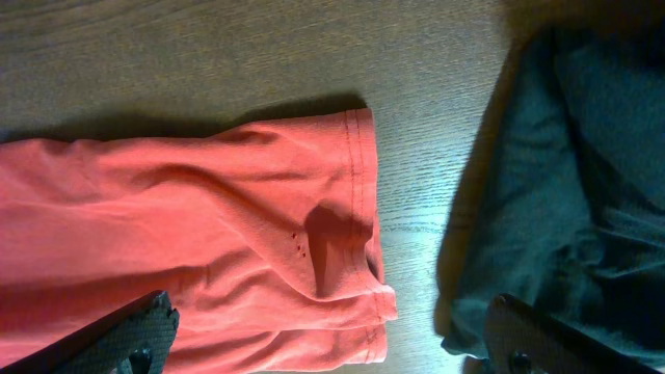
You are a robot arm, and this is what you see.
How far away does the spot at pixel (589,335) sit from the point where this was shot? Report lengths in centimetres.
19.8cm.
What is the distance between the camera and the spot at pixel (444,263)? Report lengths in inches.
9.8in.
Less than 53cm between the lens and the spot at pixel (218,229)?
Yes.
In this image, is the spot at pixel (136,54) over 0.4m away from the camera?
No.
